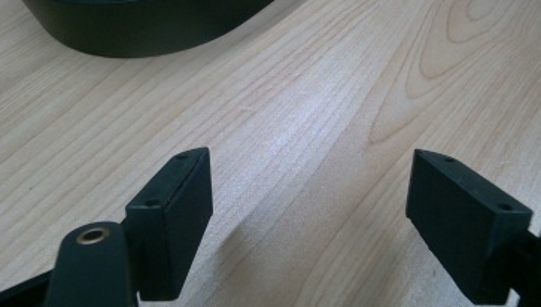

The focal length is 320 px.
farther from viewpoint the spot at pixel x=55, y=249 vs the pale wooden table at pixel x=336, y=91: pale wooden table at pixel x=336, y=91
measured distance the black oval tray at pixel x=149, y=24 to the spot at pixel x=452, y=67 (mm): 143
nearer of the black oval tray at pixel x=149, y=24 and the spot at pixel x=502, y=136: spot at pixel x=502, y=136
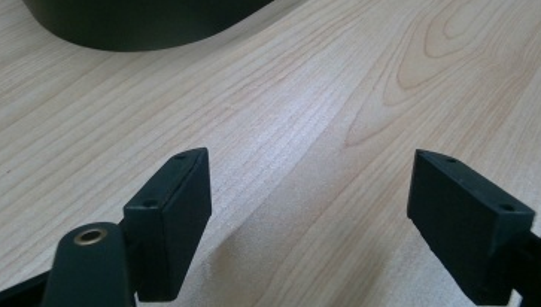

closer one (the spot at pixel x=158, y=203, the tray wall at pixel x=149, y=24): spot at pixel x=158, y=203
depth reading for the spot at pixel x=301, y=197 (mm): 125
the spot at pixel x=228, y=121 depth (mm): 145
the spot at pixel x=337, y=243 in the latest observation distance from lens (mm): 115
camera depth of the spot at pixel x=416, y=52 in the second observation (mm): 169
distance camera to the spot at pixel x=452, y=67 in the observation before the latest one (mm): 149
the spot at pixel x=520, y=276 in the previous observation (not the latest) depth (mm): 61
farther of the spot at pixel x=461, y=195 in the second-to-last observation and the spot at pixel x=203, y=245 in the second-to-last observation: spot at pixel x=203, y=245 in the second-to-last observation
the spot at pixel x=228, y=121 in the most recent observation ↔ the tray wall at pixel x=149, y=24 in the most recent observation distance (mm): 64
